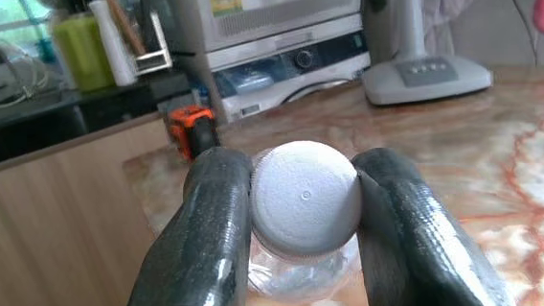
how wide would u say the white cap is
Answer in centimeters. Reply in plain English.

I'd say 2.6 centimeters.

